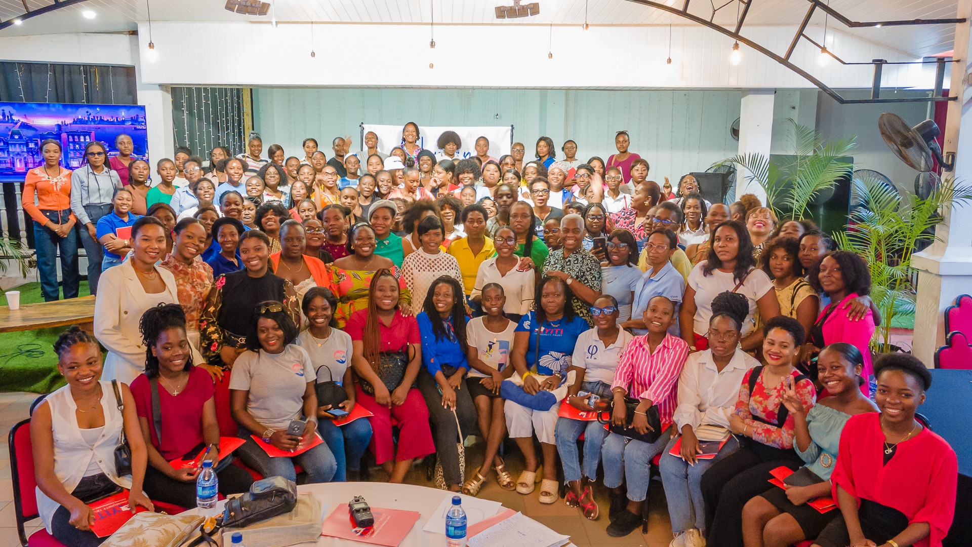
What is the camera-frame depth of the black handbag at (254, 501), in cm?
229.9
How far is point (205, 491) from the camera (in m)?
2.572
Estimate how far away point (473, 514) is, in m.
2.518
